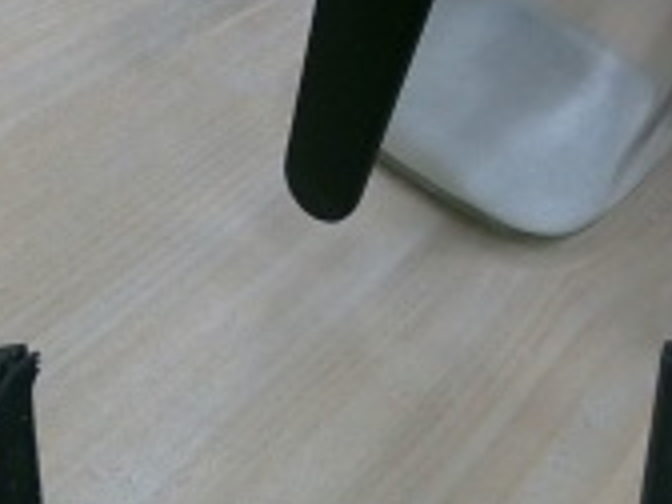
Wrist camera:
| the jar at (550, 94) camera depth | 15.8 centimetres |
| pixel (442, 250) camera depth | 17.9 centimetres |
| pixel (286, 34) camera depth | 21.8 centimetres |
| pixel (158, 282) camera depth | 16.2 centimetres |
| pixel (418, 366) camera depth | 15.9 centimetres |
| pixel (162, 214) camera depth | 17.3 centimetres |
